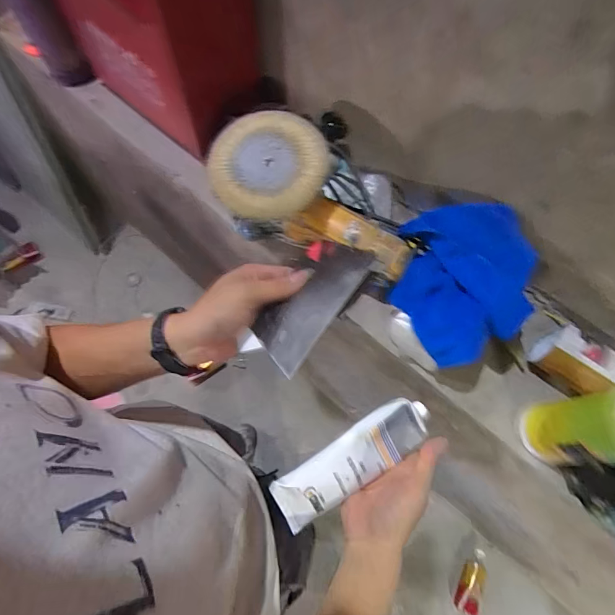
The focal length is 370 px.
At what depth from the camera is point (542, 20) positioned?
377mm

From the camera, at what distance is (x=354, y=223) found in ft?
1.906

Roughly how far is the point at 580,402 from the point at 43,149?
1.436 metres

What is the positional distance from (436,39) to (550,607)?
4.805 ft

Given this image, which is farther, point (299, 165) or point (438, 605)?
point (438, 605)

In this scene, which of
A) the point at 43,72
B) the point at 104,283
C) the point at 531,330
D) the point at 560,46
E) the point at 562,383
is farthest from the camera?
the point at 104,283

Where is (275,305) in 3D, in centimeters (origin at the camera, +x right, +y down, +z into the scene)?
(-3.1, -0.2, 35.9)

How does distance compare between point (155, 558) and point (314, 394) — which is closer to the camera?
point (155, 558)

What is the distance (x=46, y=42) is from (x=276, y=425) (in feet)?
3.822

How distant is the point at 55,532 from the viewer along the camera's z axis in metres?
0.208

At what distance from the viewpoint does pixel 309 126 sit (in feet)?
1.749

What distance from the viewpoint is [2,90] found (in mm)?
954

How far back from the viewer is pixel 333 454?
393mm

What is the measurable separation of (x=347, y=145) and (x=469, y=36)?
0.272 meters

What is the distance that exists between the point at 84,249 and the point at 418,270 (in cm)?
139.0

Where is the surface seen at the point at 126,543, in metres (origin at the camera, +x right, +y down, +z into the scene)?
(-0.117, 0.152, 0.241)

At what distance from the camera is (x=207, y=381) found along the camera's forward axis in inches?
53.02

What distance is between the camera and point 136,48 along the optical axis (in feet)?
1.901

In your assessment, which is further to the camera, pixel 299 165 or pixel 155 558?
pixel 299 165

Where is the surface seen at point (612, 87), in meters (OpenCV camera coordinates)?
(0.308, -0.222, 0.374)

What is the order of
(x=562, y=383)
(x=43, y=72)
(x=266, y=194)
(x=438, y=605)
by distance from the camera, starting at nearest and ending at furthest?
(x=266, y=194) < (x=562, y=383) < (x=43, y=72) < (x=438, y=605)

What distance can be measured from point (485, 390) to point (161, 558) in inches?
20.22

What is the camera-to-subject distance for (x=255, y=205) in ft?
1.698
